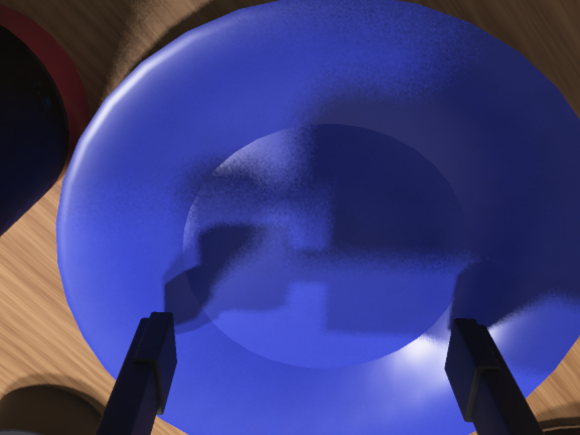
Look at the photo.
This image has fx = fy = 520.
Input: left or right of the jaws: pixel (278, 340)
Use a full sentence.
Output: In this image, pixel (278, 340) sits on the gripper's left.
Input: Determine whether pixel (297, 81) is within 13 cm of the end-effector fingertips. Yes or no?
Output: yes
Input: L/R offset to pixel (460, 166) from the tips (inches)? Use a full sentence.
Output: The horizontal offset in the image from the tool tip to pixel (460, 166) is 1.6 in right.
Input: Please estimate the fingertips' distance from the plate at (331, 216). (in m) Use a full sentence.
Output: The distance from the fingertips to the plate at (331, 216) is 0.038 m.
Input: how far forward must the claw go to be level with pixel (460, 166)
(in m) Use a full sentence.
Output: The axial distance from the jaws to pixel (460, 166) is 0.012 m.
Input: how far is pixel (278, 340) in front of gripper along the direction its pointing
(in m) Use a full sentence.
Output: The fingertips would come level with pixel (278, 340) after a forward move of 0.017 m.
